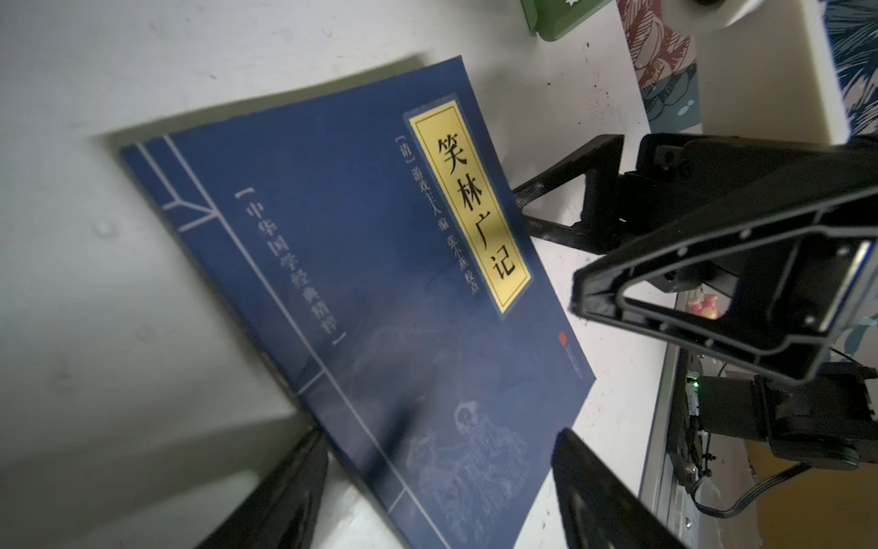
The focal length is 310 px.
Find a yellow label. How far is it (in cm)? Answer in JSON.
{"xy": [440, 128], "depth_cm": 13.1}
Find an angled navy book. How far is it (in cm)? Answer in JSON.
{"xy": [339, 208], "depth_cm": 9.8}
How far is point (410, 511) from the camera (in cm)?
10.3
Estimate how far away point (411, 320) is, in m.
0.111
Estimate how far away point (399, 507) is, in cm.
10.0
